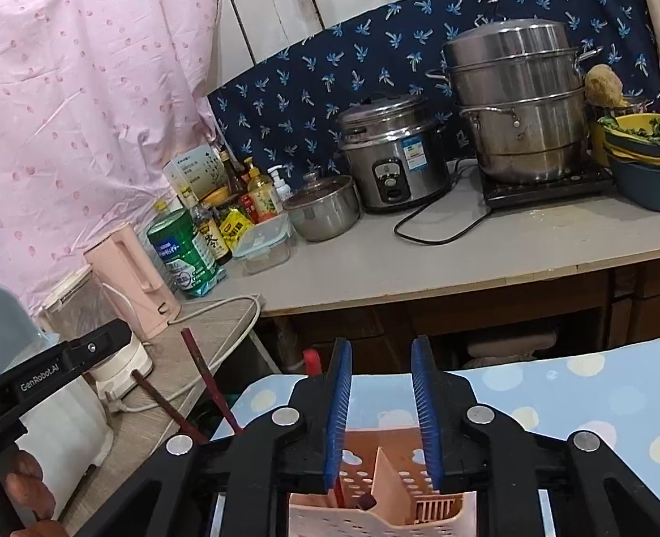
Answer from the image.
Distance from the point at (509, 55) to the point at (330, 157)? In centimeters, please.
73.4
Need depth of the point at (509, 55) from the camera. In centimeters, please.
47.5
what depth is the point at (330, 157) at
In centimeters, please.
114.3
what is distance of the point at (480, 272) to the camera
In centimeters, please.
51.5
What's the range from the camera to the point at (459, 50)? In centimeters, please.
55.0
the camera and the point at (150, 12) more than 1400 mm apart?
no
